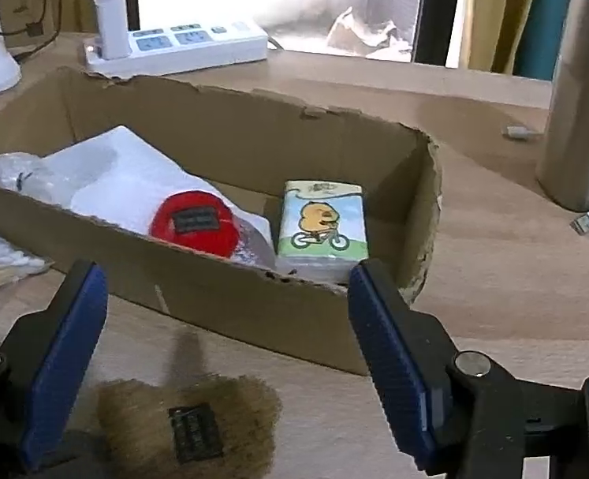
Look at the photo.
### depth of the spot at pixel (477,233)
307 millimeters

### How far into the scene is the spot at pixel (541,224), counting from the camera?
314 millimeters

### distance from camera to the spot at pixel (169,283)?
217 millimeters

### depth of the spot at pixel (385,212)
299 millimeters

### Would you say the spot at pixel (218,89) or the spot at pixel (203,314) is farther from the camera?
the spot at pixel (218,89)

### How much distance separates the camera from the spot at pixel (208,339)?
242 millimeters

